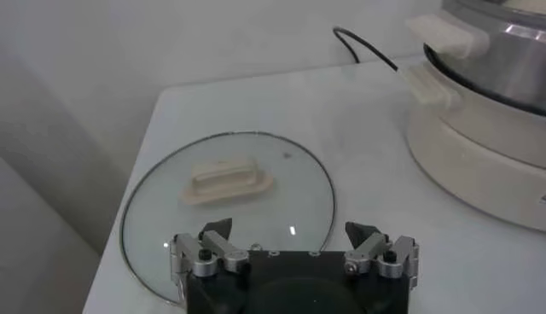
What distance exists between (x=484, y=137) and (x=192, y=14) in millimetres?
514

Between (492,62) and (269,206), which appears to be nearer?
(492,62)

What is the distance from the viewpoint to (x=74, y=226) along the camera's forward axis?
2.745 feet

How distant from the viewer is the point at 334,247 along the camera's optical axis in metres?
0.325

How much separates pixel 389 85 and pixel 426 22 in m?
0.284

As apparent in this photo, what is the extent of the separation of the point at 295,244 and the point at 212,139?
22.9 cm

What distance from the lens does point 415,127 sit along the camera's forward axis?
41.3 centimetres

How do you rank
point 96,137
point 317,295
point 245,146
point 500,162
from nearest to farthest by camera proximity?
1. point 317,295
2. point 500,162
3. point 245,146
4. point 96,137

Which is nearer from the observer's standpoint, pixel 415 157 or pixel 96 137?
pixel 415 157

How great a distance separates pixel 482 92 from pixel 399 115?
218mm

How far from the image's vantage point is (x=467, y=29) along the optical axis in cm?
27.2

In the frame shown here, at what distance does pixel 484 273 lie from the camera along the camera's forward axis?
0.293 metres

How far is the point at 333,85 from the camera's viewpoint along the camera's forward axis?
58.7 cm

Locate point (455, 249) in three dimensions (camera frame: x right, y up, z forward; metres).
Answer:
(0.204, -0.103, 0.314)

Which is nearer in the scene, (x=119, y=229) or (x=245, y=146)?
(x=119, y=229)

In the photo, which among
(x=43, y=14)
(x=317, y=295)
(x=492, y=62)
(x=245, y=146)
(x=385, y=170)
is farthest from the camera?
(x=43, y=14)

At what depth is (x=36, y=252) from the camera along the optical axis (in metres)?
0.571

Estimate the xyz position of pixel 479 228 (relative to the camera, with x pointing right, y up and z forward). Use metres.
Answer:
(0.244, -0.083, 0.331)

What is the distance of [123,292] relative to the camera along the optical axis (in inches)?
11.80

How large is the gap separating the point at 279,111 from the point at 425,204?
0.953 ft

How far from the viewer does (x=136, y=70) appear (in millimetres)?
580

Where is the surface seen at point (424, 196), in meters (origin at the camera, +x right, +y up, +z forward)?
(0.198, -0.051, 0.369)

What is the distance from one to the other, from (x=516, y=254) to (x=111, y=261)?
1.501 feet
